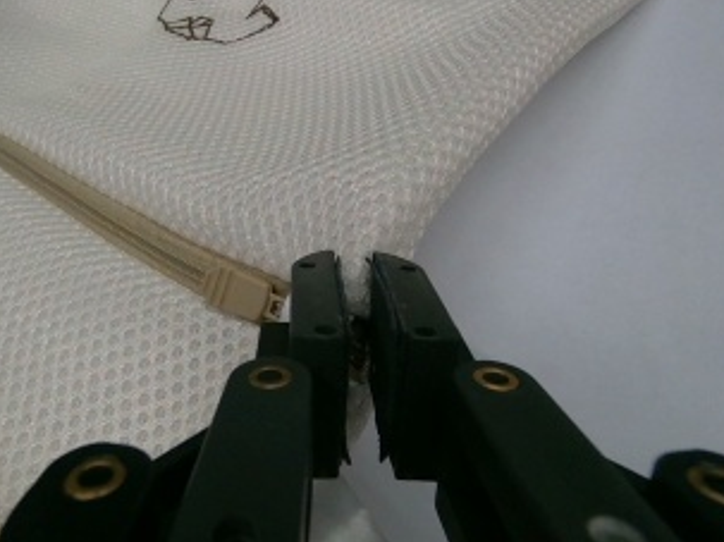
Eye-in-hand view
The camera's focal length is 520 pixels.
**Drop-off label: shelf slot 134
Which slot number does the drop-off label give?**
The drop-off label gives shelf slot 134.

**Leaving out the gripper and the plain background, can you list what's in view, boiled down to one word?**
Fabric

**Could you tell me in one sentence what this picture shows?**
A dark two-fingered gripper is closed around the edge of a white mesh fabric item with a zipper, next to a plain pale surface.

**How far from the camera would you say the spot at column 462, row 158 is, in centimeters? Leave out the unit.**
14.0

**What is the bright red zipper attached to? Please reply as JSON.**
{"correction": "The zipper is tan, not bright red", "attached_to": "white mesh fabric"}

**How far is the zipper at pixel column 41, row 189 from me, looking through this camera, in centimeters? Leave out the unit.**
16.0

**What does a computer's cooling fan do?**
It moves air through the computer to keep its parts from overheating.

**Can you tell me which is farther away, the spot at column 440, row 199 or the spot at column 328, row 134?**
spot at column 328, row 134

